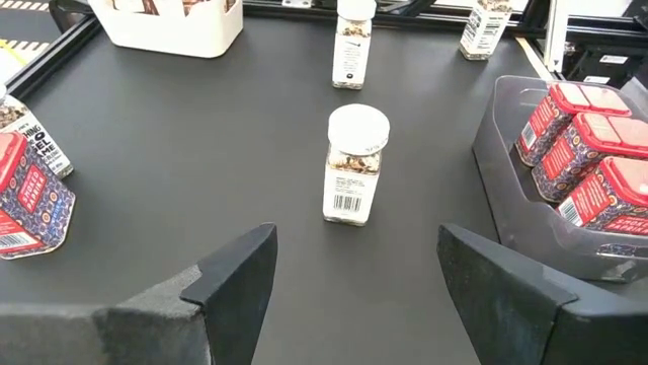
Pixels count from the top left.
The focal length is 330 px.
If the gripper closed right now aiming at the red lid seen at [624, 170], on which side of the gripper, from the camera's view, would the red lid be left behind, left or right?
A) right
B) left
A
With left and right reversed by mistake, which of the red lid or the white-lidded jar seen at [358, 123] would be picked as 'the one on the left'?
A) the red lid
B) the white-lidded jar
A
